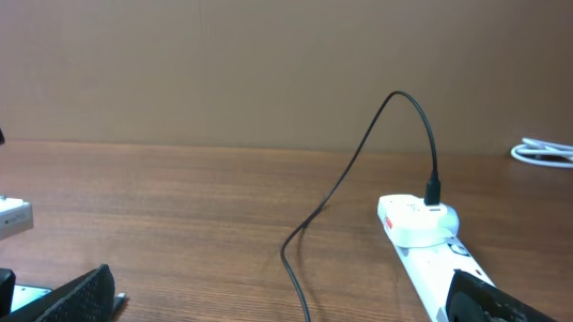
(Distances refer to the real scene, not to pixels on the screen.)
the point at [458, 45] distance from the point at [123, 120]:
606 millimeters
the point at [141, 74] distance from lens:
621 millimeters
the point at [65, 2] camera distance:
580 millimeters
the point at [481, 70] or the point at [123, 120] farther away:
the point at [123, 120]
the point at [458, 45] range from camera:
543 millimeters
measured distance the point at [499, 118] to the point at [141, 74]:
627 millimeters
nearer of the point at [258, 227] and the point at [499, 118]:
the point at [258, 227]
